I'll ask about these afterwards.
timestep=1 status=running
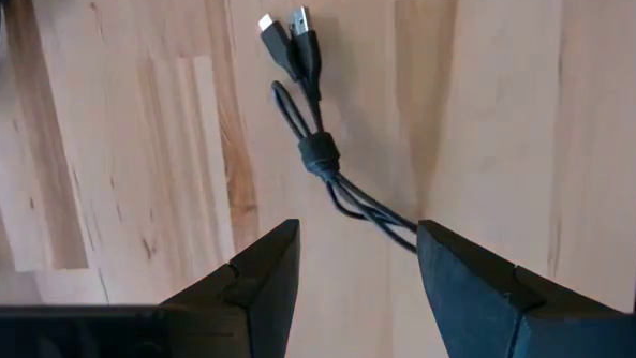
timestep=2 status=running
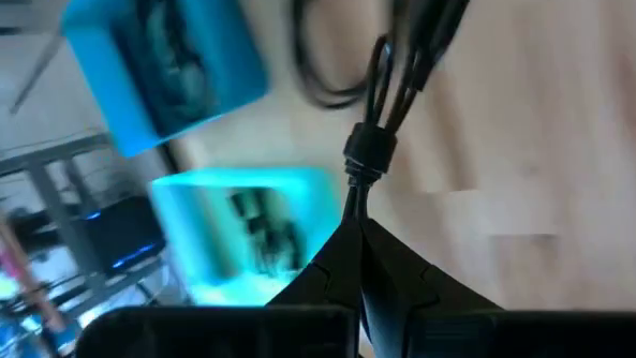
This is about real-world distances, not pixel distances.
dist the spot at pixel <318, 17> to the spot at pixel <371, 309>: 26cm
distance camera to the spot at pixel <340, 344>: 4cm
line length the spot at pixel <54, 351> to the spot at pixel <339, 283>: 359cm
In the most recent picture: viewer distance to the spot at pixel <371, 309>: 8cm
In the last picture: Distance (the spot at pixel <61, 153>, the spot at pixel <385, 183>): 312cm
